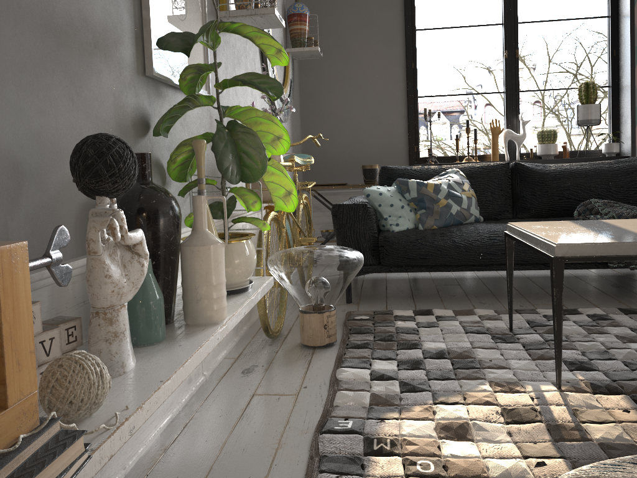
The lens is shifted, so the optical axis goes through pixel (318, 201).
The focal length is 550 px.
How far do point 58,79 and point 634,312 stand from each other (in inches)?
107

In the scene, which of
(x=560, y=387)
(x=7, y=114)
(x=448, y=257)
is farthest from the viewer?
(x=448, y=257)

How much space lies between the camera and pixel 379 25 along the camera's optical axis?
470 centimetres

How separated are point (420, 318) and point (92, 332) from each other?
1965mm

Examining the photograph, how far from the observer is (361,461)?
144 cm

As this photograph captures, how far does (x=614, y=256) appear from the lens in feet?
5.79

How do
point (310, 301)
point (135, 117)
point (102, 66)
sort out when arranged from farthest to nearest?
point (310, 301), point (135, 117), point (102, 66)

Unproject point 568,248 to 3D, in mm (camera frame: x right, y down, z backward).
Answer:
(812, 152, -1790)

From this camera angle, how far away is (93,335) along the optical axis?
3.52 ft

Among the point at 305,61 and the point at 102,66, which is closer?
the point at 102,66

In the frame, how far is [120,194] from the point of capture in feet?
3.67

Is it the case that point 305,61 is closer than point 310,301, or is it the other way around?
point 310,301

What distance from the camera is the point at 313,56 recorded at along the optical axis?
4374 mm

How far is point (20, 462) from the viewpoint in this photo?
0.66 m

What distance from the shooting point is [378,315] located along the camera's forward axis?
9.24 feet

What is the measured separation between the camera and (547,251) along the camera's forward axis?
188 centimetres

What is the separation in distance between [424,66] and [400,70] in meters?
31.5

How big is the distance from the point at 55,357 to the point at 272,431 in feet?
2.72

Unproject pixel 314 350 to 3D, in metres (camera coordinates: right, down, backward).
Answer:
(-0.02, 0.65, -2.39)

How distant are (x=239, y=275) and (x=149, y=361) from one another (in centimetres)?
60

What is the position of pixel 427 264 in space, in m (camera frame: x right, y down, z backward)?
(0.61, 0.35, -3.09)

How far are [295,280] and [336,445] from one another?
860 millimetres

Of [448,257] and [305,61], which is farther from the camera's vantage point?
[305,61]
